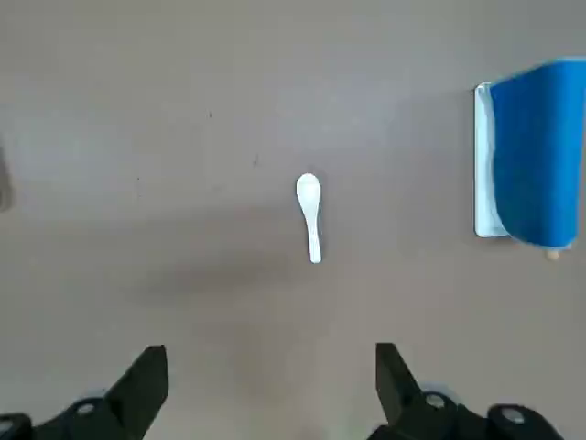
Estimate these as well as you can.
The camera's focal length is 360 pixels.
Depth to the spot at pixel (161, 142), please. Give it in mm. about 560 millimetres
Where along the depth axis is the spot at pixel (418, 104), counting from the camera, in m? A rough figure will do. about 0.54 metres
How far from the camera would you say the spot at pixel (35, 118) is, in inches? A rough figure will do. about 22 inches
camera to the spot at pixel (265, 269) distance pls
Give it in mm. about 596 millimetres
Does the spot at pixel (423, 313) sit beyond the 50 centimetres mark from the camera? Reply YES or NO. YES
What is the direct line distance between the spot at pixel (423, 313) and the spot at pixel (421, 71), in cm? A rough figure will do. about 39 centimetres
